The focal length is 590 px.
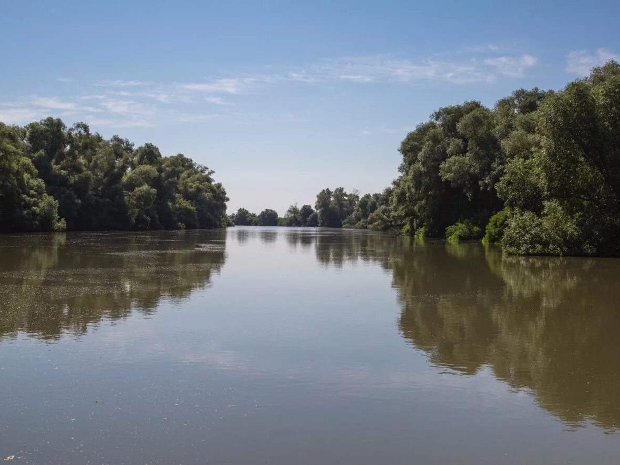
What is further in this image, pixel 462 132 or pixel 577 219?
pixel 462 132

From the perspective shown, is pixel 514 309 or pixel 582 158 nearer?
pixel 514 309

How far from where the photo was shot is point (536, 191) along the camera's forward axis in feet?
119

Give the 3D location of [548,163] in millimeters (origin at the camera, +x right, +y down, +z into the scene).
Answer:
(13518, -3927, 33691)

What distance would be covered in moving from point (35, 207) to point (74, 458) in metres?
60.0

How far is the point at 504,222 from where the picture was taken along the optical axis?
158 ft

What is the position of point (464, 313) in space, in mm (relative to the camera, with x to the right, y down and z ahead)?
(3670, 1932, 14095)

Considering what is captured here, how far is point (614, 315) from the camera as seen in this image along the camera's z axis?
1393cm

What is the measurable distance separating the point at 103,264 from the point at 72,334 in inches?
594

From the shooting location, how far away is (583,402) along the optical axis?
7.51m

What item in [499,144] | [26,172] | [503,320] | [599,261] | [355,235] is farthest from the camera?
[355,235]

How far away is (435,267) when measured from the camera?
88.7 feet

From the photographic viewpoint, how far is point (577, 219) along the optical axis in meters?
34.8

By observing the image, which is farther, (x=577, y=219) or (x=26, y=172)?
(x=26, y=172)

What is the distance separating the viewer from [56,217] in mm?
63805

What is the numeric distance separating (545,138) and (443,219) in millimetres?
28832

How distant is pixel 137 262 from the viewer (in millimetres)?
27198

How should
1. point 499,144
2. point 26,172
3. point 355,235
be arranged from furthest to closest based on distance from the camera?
point 355,235
point 26,172
point 499,144

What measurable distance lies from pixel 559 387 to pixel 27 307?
11454mm

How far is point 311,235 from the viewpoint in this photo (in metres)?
78.6

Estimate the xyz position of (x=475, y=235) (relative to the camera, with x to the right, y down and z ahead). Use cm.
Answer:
(1536, 27, 5507)

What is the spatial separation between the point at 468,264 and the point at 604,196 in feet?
35.3

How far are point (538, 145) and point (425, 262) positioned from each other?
1657 centimetres
